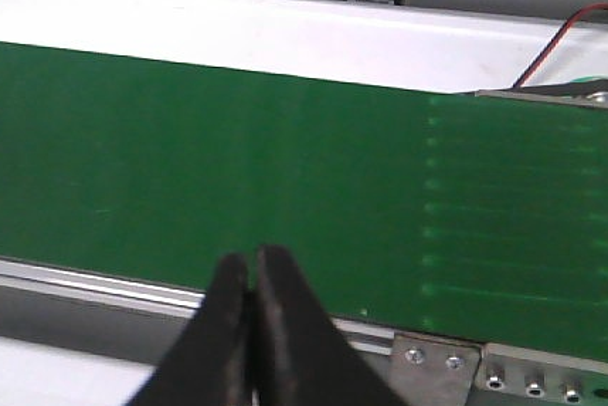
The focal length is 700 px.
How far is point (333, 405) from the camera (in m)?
0.070
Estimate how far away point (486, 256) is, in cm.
30.7
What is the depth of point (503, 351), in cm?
27.3
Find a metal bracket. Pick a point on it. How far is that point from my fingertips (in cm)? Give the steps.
Where the fingertips would meet: at (265, 305), depth ≈ 11.7 cm
Metal bracket: at (432, 368), depth ≈ 28.8 cm
Ahead = object depth - fingertip depth = 28.8 - 11.7 = 17.1 cm
Right of the fingertips ≈ 7.3 cm
Down from the fingertips ≈ 7.2 cm
Straight-line distance = √(ahead² + right² + down²) = √(17.1² + 7.3² + 7.2²) = 19.9 cm
